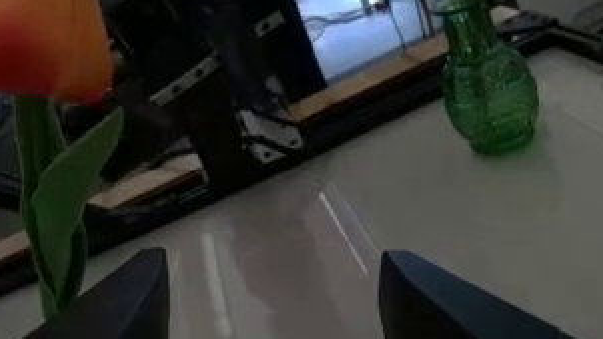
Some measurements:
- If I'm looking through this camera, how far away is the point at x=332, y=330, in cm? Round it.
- About 46 cm
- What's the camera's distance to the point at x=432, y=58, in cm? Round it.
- About 78 cm
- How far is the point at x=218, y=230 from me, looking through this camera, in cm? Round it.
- About 64 cm
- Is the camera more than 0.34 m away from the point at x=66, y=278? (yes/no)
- No
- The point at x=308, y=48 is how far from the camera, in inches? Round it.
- About 43 in
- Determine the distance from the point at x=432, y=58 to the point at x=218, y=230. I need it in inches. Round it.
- About 13 in
